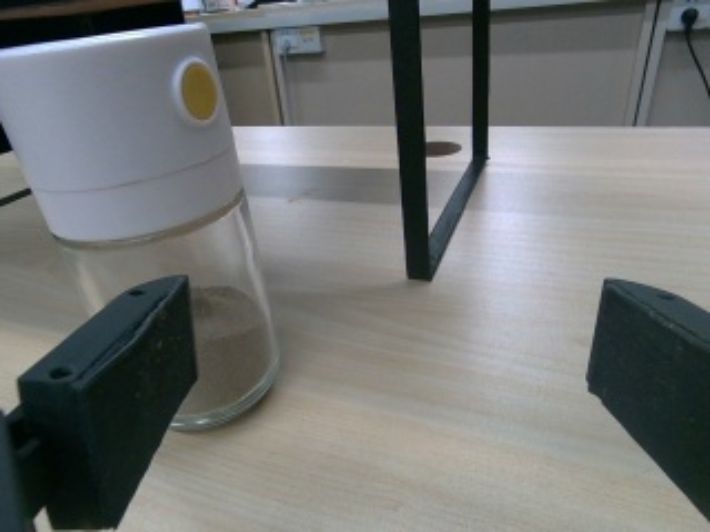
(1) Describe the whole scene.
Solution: A glass jar with a white lid and some brownish-grey powder inside stands on a light wood-grain table, with a thin black frame behind it to the right. Two dark gripper fingers reach in from the lower left and right. In the background are a grey partition and some power outlets.
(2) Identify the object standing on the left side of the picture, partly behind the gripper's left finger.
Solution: It is a clear glass jar with a white lid, partly filled with a brownish-grey powder.
(3) Tell me how far into the scene the surface at column 613, row 435 sits, measured from the camera. I need it in centimetres.
Solution: About 20.3 cm.
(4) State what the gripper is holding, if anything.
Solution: Nothing; its fingers are open and empty.
